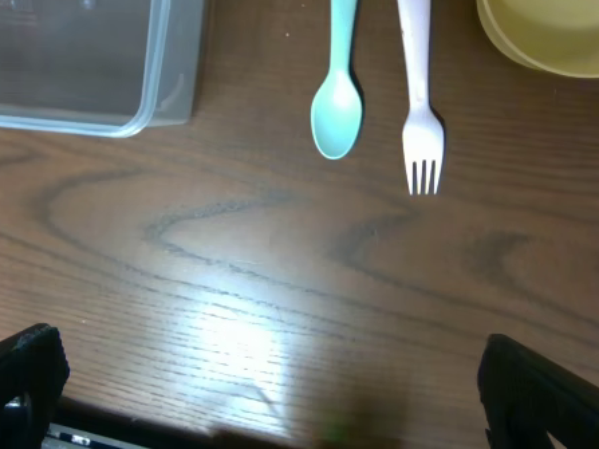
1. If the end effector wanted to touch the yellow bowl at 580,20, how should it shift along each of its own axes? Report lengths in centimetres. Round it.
Right: 19 cm, up: 6 cm, forward: 22 cm.
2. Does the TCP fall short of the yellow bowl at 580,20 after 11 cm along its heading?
Yes.
